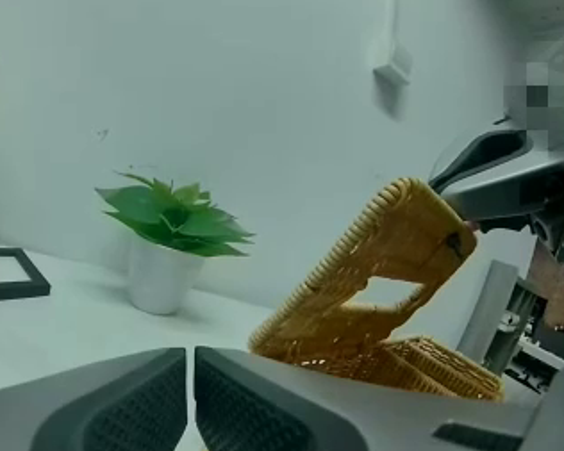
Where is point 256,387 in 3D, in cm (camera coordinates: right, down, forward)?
(-0.6, 5.1, 7.9)

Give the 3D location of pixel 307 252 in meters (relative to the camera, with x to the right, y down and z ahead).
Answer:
(0.055, 0.056, 0.588)

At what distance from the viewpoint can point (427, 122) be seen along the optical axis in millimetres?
750

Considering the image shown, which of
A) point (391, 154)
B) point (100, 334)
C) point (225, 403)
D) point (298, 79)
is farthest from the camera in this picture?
point (391, 154)

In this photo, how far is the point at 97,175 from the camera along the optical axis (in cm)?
34.3

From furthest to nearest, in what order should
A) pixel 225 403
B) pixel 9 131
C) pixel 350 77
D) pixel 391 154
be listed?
pixel 391 154 > pixel 350 77 > pixel 9 131 > pixel 225 403

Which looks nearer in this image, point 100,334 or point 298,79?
point 100,334

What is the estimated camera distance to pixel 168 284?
0.310m

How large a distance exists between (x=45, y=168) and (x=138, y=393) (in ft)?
1.340

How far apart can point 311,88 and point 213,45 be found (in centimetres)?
21.1

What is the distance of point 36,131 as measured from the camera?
0.909 feet

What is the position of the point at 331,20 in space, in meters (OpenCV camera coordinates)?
(0.133, -0.436, 0.522)

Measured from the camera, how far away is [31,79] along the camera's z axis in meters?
0.255

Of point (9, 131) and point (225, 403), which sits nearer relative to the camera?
point (225, 403)

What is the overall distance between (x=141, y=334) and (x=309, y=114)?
483 millimetres

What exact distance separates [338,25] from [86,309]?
0.709 meters

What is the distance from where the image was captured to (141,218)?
268 millimetres

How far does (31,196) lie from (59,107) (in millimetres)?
149

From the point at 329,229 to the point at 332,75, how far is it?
32.4 cm

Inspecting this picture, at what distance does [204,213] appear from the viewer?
0.309 metres

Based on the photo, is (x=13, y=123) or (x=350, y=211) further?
(x=350, y=211)

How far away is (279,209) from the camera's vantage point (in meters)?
0.530

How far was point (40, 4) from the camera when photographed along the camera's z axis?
9.08 inches
